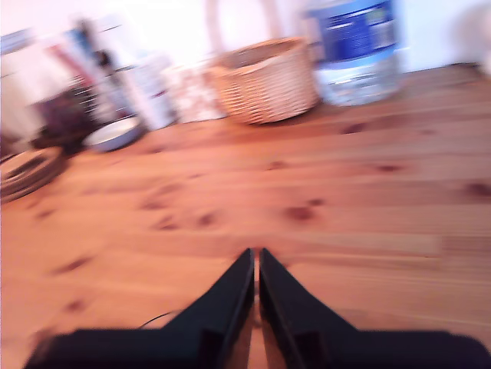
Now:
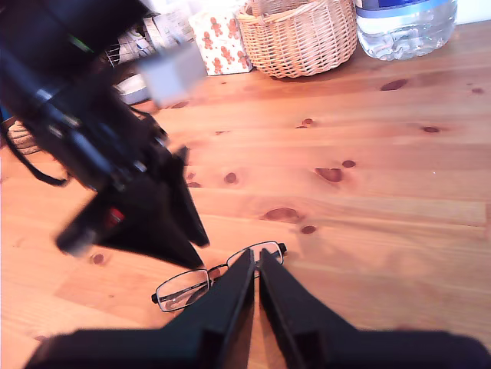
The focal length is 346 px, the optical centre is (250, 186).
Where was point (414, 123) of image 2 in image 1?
[373, 163]
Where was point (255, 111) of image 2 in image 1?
[228, 154]
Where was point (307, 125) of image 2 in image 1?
[276, 167]
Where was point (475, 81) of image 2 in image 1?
[425, 123]
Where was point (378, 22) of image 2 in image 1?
[336, 73]
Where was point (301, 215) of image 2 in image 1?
[274, 253]
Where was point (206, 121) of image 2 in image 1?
[181, 165]
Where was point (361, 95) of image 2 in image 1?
[325, 138]
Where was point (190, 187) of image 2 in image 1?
[167, 230]
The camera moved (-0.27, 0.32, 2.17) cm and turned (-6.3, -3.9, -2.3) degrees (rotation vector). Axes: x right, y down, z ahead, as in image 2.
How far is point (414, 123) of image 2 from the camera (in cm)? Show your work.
Same point in image 1: (373, 163)
Lens distortion: small
Without the rotation = (373, 163) rotated by (6.3, 3.9, 2.3) degrees = (404, 129)
Disparity in x = 404 − 414 = -10 px
Pixels from centre = 404 − 250 = 154 px
Depth = (focal length × move right − pixels from centre × move ahead) ÷ disparity = (346 × (-0.27) − 154 × 2.17) ÷ (-10) = (-93.42 − 334.18) ÷ (-10) = -427.6 ÷ (-10) = 42.8 cm
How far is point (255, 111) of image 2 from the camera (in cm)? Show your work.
Same point in image 1: (228, 154)
Lens distortion: small
Without the rotation = (228, 154) rotated by (6.3, 3.9, 2.3) degrees = (254, 115)
Disparity in y = 115 − 111 = 4 px, too small to triangulate
Depth by eye ≈ 59.6 cm
